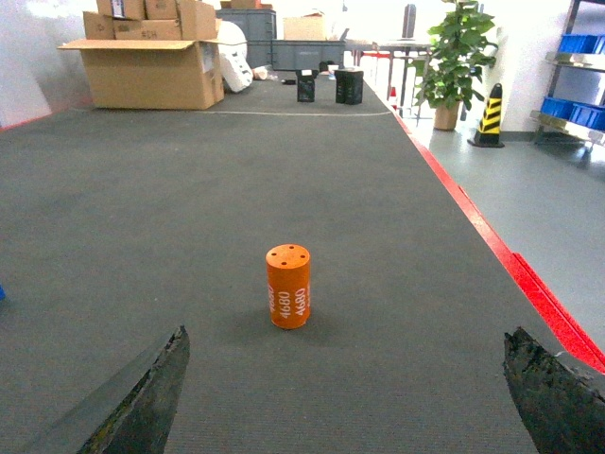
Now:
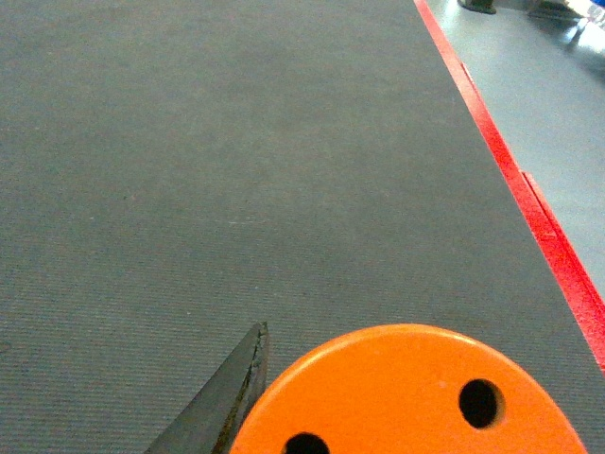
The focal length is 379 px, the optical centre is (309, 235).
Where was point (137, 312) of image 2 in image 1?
[248, 348]
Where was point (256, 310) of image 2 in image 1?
[323, 344]
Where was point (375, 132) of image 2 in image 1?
[395, 237]
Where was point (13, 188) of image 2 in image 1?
[164, 286]
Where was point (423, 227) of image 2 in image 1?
[435, 292]
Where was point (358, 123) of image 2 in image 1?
[382, 232]
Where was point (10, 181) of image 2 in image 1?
[162, 282]
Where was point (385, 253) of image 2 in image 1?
[408, 308]
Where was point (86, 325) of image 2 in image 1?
[218, 356]
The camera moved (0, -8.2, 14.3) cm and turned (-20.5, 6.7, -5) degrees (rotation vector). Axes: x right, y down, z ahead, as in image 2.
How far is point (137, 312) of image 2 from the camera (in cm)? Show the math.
Match in image 1: (248, 348)
Lens distortion: small
With the camera's turn undone = (248, 348) rotated by (20.5, -6.7, 5) degrees = (201, 203)
Parallax in y = 203 - 312 = -109 px
Pixels from centre = 203 - 235 = -32 px
Depth = (focal length · move down - pixels from centre · move ahead) / parallax = (379 · (-8.2) - (-32) · 14.3) / (-109) = (-3107.8 - (-457.6)) / (-109) = -2650.2 / (-109) = 24.3 cm
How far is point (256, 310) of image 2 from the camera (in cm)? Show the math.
Match in image 1: (323, 344)
Lens distortion: small
With the camera's turn undone = (323, 344) rotated by (20.5, -6.7, 5) degrees = (275, 204)
Parallax in y = 204 - 310 = -106 px
Pixels from centre = 204 - 235 = -31 px
Depth = (focal length · move down - pixels from centre · move ahead) / parallax = (379 · (-8.2) - (-31) · 14.3) / (-106) = (-3107.8 - (-443.3)) / (-106) = -2664.5 / (-106) = 25.1 cm
